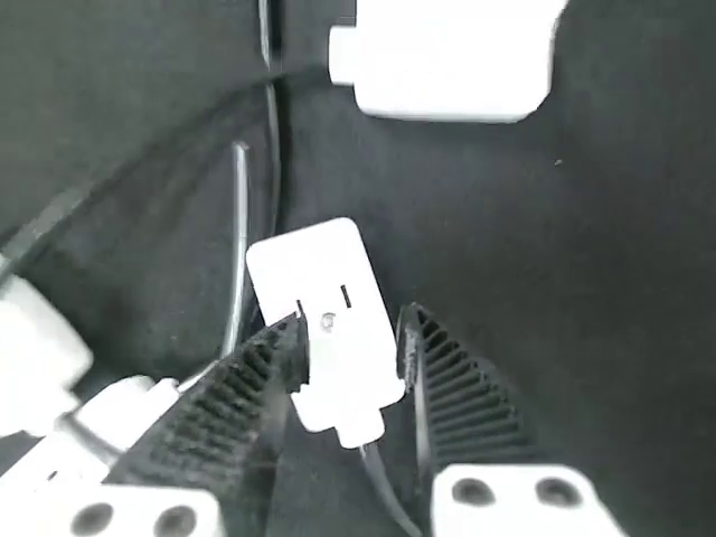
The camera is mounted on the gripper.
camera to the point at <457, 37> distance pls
12cm
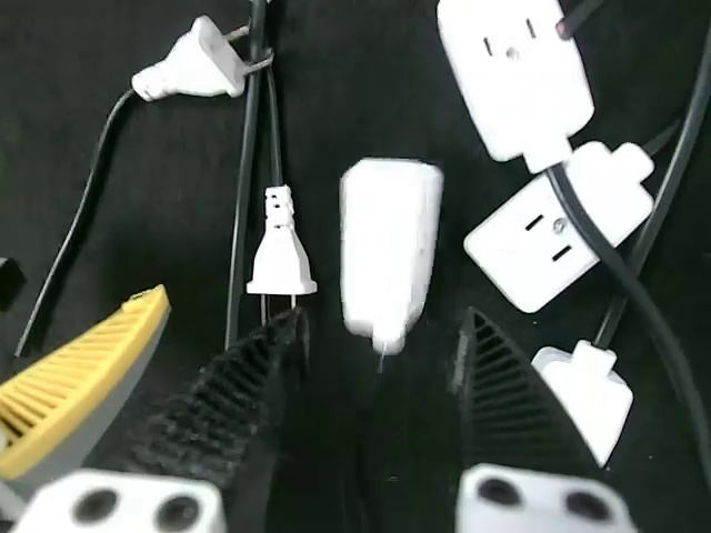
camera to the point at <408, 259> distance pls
15cm
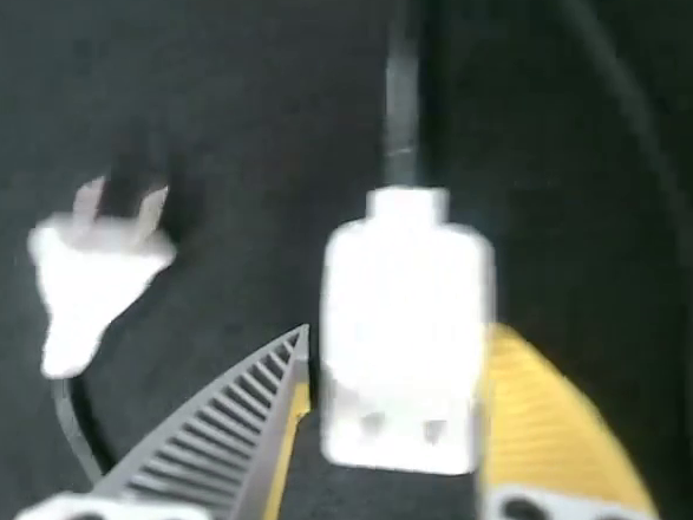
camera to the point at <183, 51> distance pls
12cm
